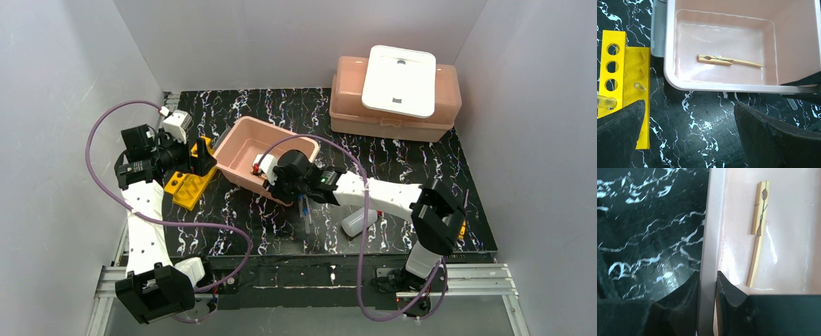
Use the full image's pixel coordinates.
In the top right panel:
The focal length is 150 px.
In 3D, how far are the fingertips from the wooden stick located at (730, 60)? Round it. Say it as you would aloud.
twenty-seven centimetres

